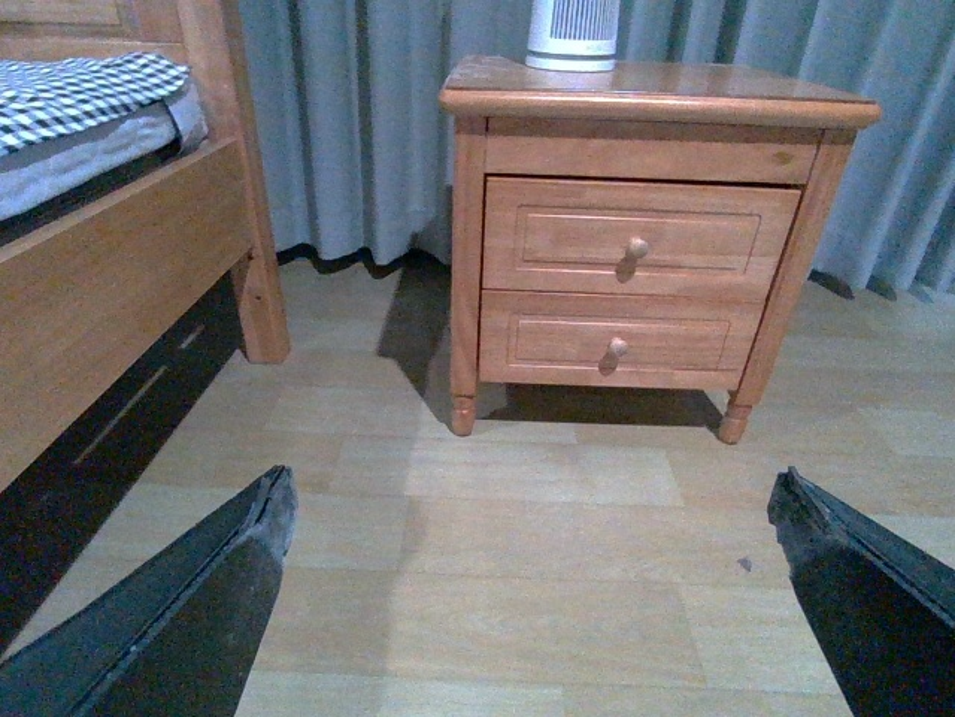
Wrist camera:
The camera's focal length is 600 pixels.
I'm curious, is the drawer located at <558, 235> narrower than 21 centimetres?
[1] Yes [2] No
1
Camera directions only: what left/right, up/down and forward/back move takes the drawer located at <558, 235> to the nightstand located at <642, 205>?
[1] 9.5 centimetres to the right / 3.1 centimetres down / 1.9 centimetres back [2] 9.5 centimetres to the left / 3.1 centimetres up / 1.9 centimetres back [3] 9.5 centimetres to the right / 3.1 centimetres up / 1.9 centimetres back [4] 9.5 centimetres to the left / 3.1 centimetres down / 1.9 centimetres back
3
